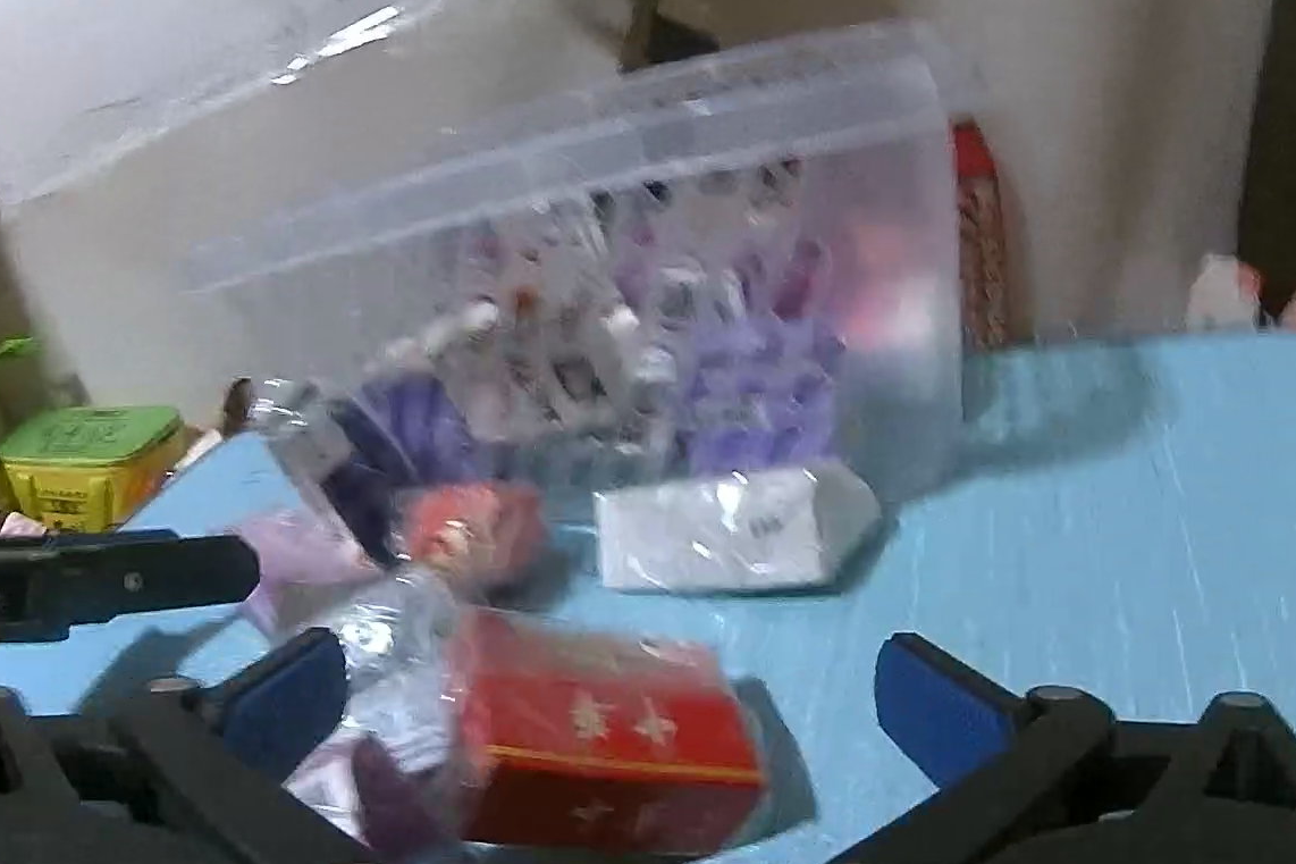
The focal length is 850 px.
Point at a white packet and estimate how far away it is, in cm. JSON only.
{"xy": [724, 533], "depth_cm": 22.6}
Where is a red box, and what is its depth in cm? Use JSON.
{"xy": [611, 736], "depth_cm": 12.5}
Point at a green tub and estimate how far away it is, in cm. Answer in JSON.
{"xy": [85, 462], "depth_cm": 95.1}
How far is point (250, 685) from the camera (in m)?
0.097
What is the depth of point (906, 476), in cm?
24.1
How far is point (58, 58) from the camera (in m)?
0.870
